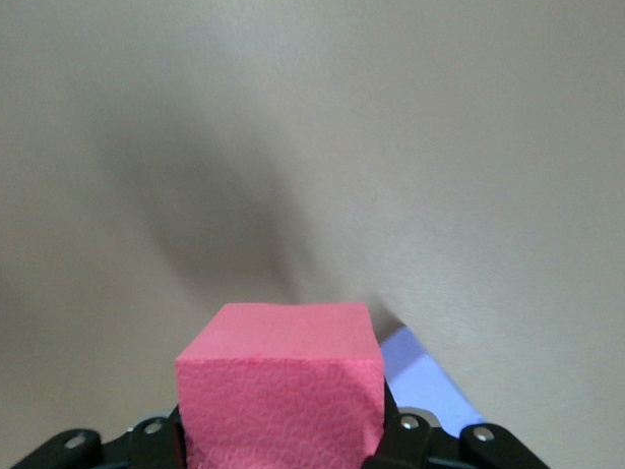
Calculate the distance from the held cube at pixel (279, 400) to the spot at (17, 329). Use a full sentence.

Between the held cube at pixel (279, 400) and the spot at (17, 329), the distance is 267 millimetres.

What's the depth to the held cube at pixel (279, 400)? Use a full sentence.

Measured from the camera, the held cube at pixel (279, 400) is 116 millimetres away.

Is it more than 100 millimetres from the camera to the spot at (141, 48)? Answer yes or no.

Yes

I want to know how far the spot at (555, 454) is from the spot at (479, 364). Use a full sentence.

The straight-line distance between the spot at (555, 454) and the spot at (479, 364) is 90 millimetres.

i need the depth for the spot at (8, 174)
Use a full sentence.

From where the picture was taken, the spot at (8, 174) is about 279 millimetres away.

